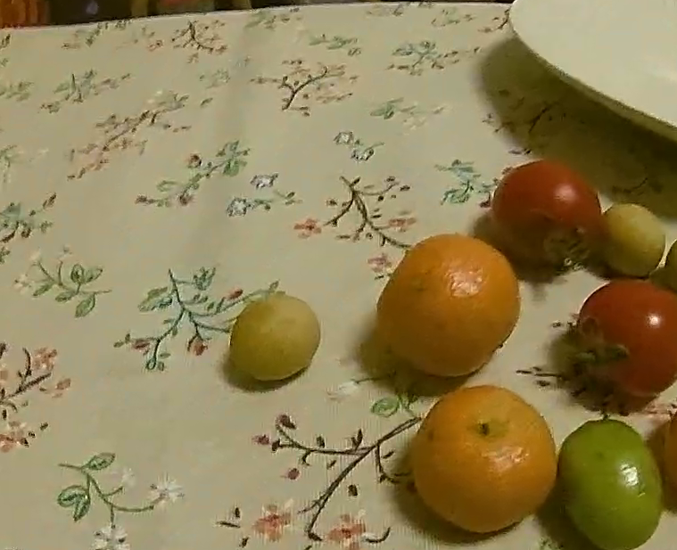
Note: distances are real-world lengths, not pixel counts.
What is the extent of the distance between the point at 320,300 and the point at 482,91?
16.5 cm

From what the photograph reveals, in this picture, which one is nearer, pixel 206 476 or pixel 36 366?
pixel 206 476

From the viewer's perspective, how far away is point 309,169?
11.06 inches

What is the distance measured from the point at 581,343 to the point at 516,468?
0.055 metres

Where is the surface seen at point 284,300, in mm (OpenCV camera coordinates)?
(-16, 8, 198)

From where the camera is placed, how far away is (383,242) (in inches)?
9.72

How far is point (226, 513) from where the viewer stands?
0.554ft

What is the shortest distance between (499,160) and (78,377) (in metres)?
0.191

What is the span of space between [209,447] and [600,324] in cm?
11.9

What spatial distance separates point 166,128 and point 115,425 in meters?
0.170

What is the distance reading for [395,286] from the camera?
185mm

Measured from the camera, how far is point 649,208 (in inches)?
10.15

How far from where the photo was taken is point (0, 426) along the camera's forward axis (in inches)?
7.58

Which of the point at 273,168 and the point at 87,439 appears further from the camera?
the point at 273,168

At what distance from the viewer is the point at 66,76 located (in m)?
0.379

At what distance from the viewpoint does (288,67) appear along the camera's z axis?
352 millimetres

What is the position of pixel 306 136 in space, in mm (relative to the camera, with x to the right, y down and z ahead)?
(-15, -64, 300)

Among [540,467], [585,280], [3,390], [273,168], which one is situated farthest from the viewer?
[273,168]

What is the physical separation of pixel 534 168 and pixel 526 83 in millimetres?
130

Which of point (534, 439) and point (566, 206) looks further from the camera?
point (566, 206)

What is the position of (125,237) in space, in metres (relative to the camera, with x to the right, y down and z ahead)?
(-0.084, -0.017, 0.256)

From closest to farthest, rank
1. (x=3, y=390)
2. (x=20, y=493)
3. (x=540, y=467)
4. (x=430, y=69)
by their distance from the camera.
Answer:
(x=540, y=467) < (x=20, y=493) < (x=3, y=390) < (x=430, y=69)

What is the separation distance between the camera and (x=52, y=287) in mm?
239
